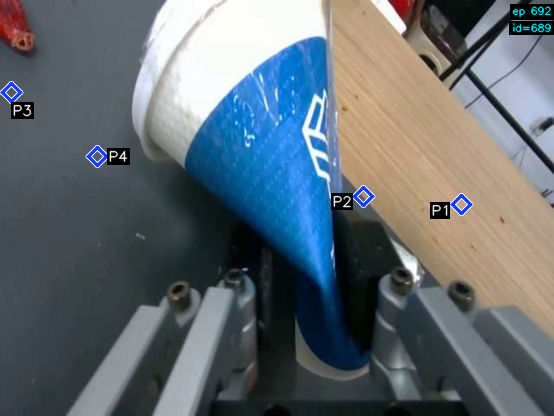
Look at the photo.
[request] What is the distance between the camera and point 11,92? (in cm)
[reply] 11.0
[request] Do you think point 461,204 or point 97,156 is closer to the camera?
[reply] point 97,156
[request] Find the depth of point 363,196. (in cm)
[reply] 16.1
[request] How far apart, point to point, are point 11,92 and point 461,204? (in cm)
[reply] 25.9
